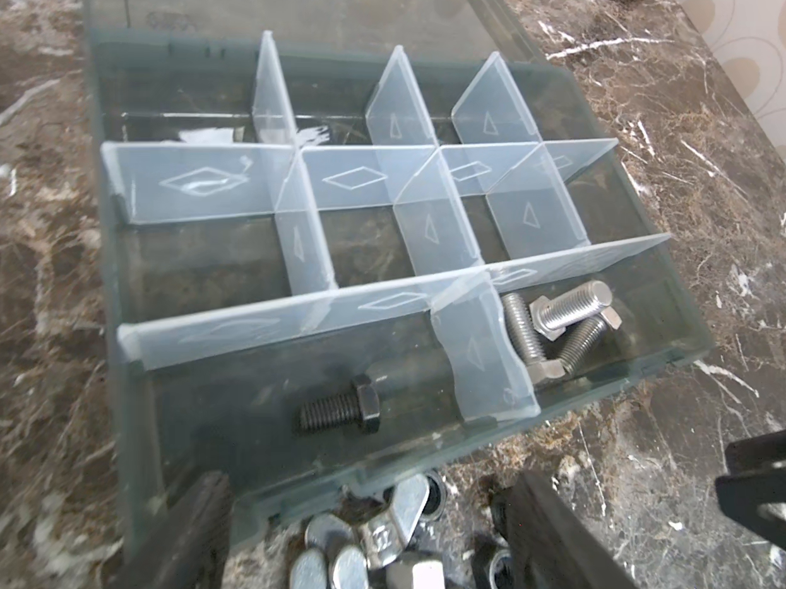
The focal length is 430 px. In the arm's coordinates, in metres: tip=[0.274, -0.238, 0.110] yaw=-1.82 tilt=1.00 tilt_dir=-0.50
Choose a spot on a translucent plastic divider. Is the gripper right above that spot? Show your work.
Translucent plastic divider: pixel (492, 118)
Going straight down, the gripper lands at: (302, 503)
Error right in the picture ≈ 0.111 m
Error up in the picture ≈ 0.200 m
Picture right, in the arm's axes = (cos(yaw), sin(yaw)) = (cos(-1.82), sin(-1.82)) = (-0.247, -0.969)
Picture up, in the arm's axes = (-sin(yaw), cos(yaw)) = (0.969, -0.247)
Move = error right * picture right + error up * picture up = 0.111 * (-0.247, -0.969) + 0.200 * (0.969, -0.247) = (0.166, -0.157) m
New position = tip + move = (0.274, -0.238) + (0.166, -0.157) = (0.440, -0.395) m
Distance to move = sqrt(0.166^2 + (-0.157)^2) = 0.228 m
Lined up (within 0.02 m)? 0.228 >= 0.02, so no
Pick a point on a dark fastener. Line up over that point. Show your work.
Dark fastener: pixel (353, 407)
Going straight down, the gripper lands at: (302, 503)
Error right in the picture ≈ 0.031 m
Error up in the picture ≈ 0.036 m
Picture right, in the arm's axes = (cos(yaw), sin(yaw)) = (cos(-1.82), sin(-1.82)) = (-0.247, -0.969)
Picture up, in the arm's axes = (-sin(yaw), cos(yaw)) = (0.969, -0.247)
Move = error right * picture right + error up * picture up = 0.031 * (-0.247, -0.969) + 0.036 * (0.969, -0.247) = (0.027, -0.039) m
New position = tip + move = (0.274, -0.238) + (0.027, -0.039) = (0.301, -0.277) m
Distance to move = sqrt(0.027^2 + (-0.039)^2) = 0.047 m
Lined up to begin with (within 0.02 m)? 0.047 >= 0.02, so no
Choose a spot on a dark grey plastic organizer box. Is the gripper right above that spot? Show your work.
Dark grey plastic organizer box: pixel (344, 181)
Going straight down, the gripper lands at: (302, 503)
Error right in the picture ≈ 0.016 m
Error up in the picture ≈ 0.133 m
Picture right, in the arm's axes = (cos(yaw), sin(yaw)) = (cos(-1.82), sin(-1.82)) = (-0.247, -0.969)
Picture up, in the arm's axes = (-sin(yaw), cos(yaw)) = (0.969, -0.247)
Move = error right * picture right + error up * picture up = 0.016 * (-0.247, -0.969) + 0.133 * (0.969, -0.247) = (0.125, -0.048) m
New position = tip + move = (0.274, -0.238) + (0.125, -0.048) = (0.399, -0.286) m
Distance to move = sqrt(0.125^2 + (-0.048)^2) = 0.134 m
Lined up (within 0.02 m)? 0.134 >= 0.02, so no
